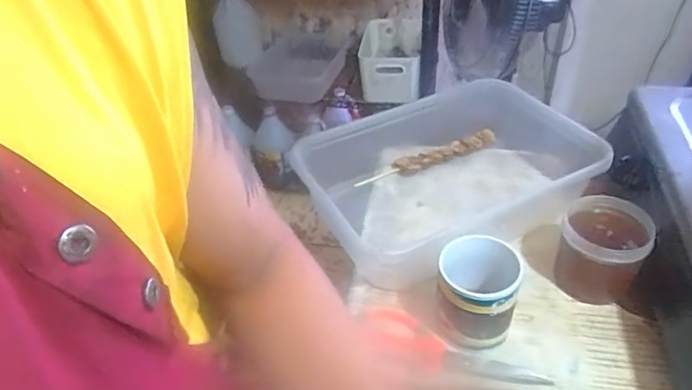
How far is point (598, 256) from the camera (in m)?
0.535
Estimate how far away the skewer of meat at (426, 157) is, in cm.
77.5
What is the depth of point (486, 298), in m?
0.498
